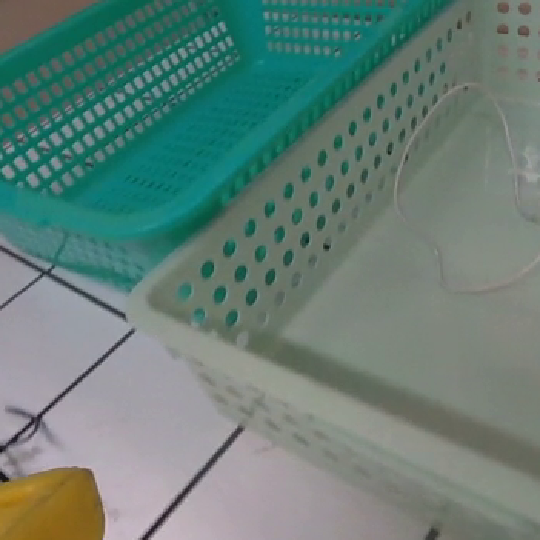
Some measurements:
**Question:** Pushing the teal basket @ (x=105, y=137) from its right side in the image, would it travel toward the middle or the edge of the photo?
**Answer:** the edge

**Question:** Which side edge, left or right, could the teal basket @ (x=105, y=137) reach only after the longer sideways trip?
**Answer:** right

